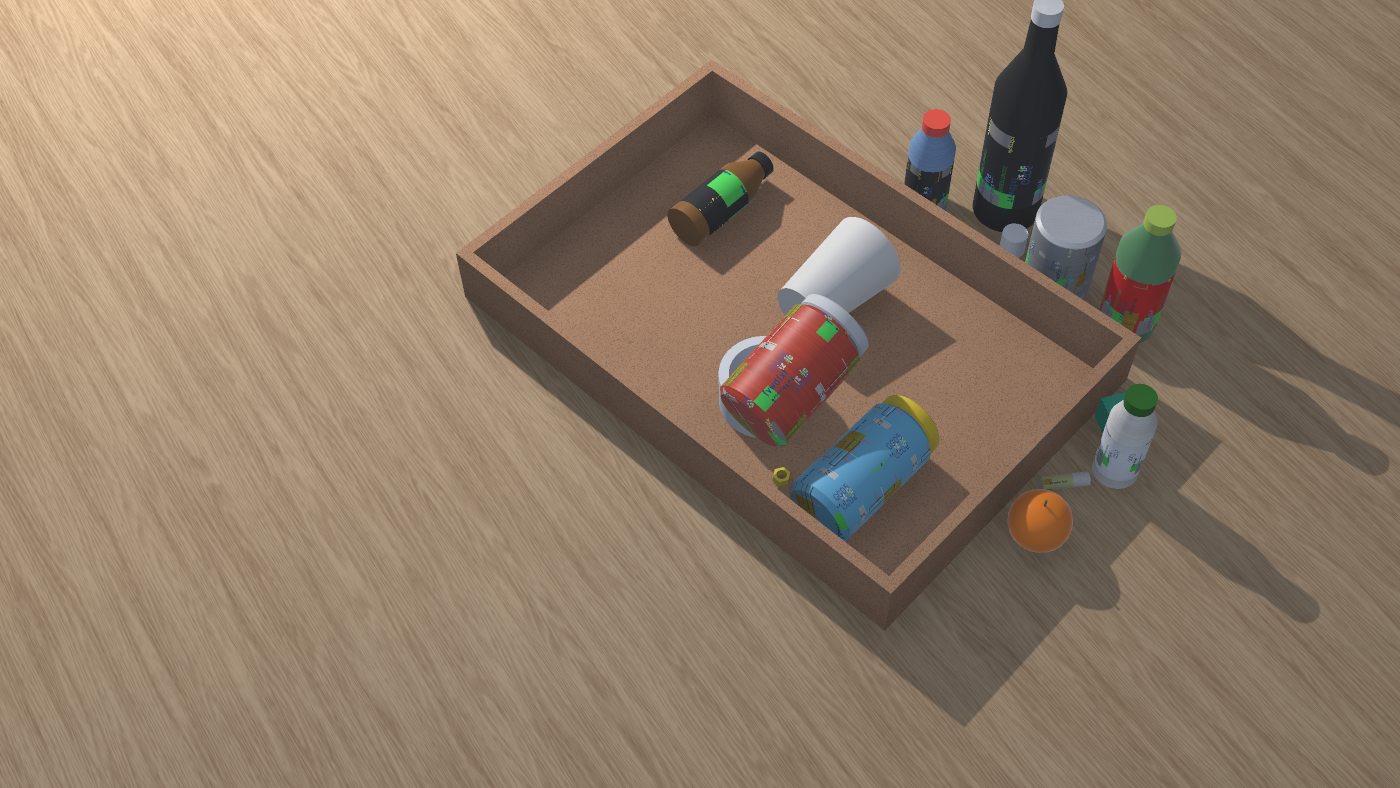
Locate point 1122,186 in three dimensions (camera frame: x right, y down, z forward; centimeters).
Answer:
(48.8, -24.0, 184.9)

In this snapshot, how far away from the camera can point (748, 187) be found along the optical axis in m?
1.800

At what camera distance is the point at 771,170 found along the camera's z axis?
1832 millimetres

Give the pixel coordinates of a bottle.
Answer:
[932,158]

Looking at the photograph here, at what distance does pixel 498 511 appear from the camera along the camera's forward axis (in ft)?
5.285

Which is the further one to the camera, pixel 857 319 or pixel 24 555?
pixel 857 319

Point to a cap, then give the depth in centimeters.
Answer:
(1014, 239), 176.9 centimeters

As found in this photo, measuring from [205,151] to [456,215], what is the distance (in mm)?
326

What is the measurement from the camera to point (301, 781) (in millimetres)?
1451

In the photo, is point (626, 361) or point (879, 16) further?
point (879, 16)

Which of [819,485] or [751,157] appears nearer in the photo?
[819,485]

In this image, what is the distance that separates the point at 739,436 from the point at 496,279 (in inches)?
12.03

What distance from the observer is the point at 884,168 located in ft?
6.136

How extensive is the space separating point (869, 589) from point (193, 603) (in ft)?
2.147

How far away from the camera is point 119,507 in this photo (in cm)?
162.0

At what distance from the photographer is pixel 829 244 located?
1.701 metres

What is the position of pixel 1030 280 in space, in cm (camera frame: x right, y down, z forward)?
(34.7, -11.9, 168.0)

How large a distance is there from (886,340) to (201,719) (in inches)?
31.16

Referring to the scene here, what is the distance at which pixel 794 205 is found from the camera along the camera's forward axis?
6.022 feet
